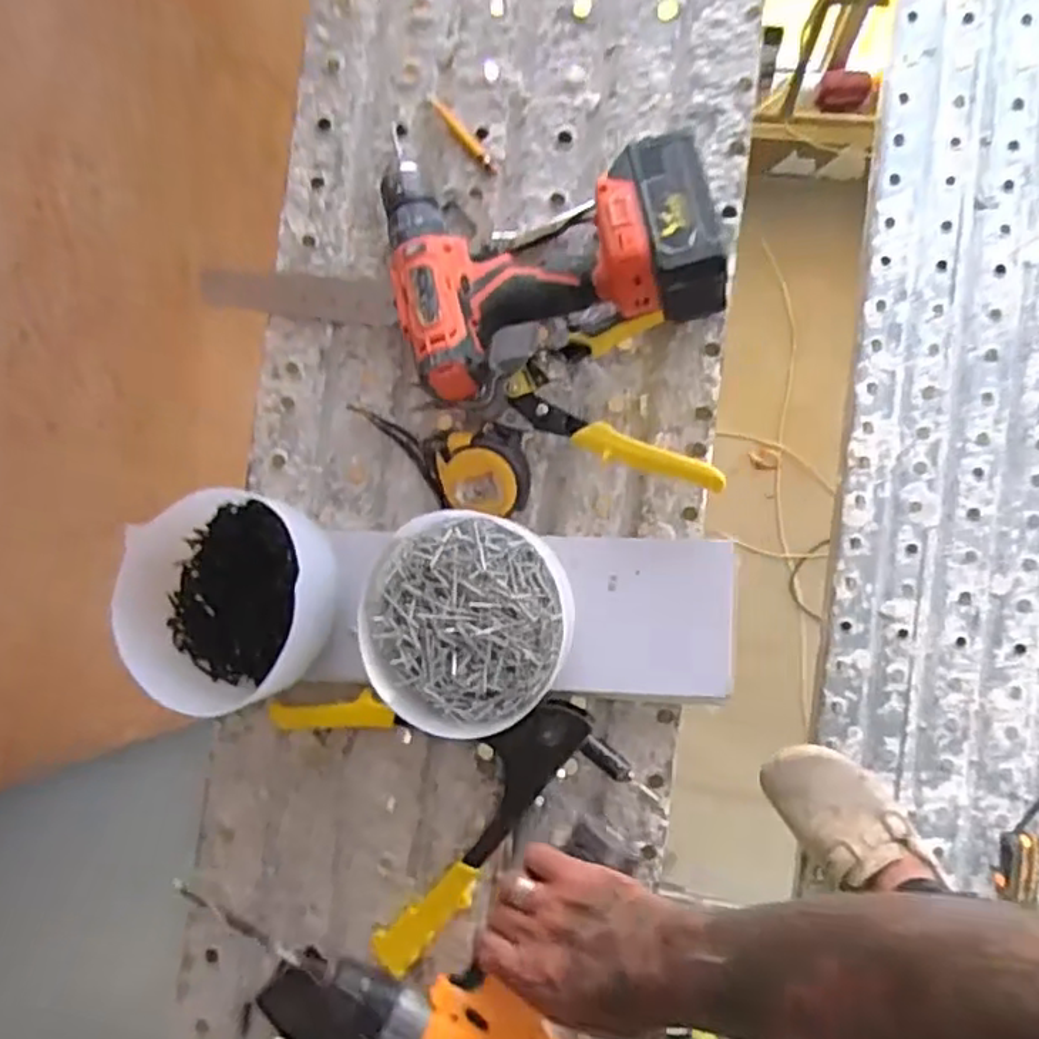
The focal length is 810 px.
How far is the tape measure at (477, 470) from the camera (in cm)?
62.3
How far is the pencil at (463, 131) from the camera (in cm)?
65.9
